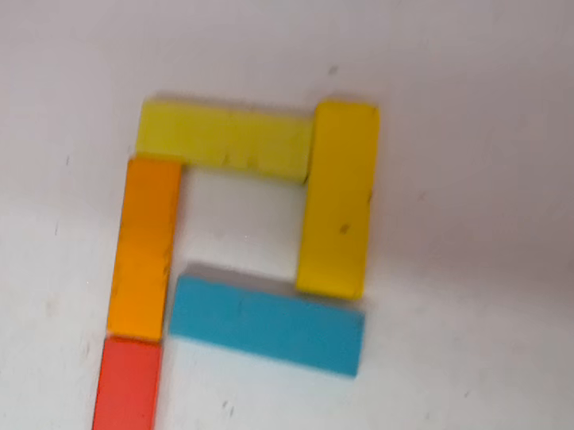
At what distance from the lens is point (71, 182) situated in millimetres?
283

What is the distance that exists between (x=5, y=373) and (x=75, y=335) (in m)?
0.043

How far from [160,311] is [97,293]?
4.0 centimetres

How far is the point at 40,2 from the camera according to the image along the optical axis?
0.994 ft

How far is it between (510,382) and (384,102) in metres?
0.142

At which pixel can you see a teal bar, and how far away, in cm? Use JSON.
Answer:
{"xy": [265, 328], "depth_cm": 26.5}

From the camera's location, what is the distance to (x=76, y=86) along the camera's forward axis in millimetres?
295

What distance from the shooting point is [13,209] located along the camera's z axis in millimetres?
276

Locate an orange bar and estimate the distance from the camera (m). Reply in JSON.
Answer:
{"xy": [146, 250], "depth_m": 0.267}

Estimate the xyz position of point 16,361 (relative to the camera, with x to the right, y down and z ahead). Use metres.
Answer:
(-0.145, 0.074, 0.259)

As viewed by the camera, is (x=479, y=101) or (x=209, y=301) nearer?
(x=209, y=301)

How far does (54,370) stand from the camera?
26.1 cm

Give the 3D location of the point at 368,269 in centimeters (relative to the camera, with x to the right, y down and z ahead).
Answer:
(3.7, 2.6, 29.1)

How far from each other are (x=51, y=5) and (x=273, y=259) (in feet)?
0.640

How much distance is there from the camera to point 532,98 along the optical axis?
1.044ft

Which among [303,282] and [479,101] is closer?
[303,282]

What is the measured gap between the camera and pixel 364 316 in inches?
10.69

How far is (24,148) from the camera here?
28.4 cm
